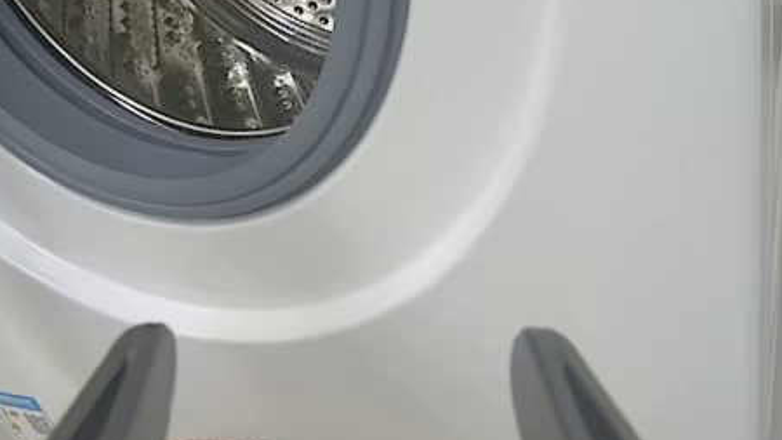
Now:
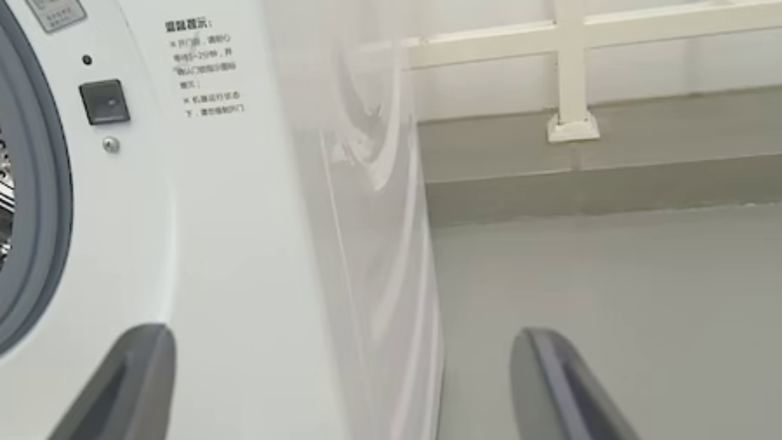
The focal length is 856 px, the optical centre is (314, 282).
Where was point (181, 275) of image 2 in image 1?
[552, 88]
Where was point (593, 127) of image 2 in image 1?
out of view
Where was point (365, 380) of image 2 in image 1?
[769, 239]
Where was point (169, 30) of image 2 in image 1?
out of view
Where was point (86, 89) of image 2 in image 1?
out of view
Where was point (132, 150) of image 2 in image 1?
out of view
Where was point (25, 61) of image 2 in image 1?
out of view
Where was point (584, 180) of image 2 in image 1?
out of view
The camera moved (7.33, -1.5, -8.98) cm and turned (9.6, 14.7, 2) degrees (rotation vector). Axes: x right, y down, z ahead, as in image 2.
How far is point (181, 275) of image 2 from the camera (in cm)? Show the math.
Same point in image 1: (552, 88)
Lens distortion: small
Without the rotation = (552, 88) rotated by (-9.6, -14.7, -2) degrees = (319, 236)
Parallax in x = 319 − 181 = 138 px
Pixels from centre = 319 − 314 = 5 px
Depth = (focal length × move right − pixels from centre × move ahead) / parallax = (856 × 7.33 − 5 × (-8.98)) / 138 = (6274.48 − (-44.9)) / 138 = 6319.38 / 138 = 45.8 cm
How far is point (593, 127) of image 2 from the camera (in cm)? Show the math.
Same point in image 1: out of view, so can't triangulate
Depth ≈ 127.1 cm
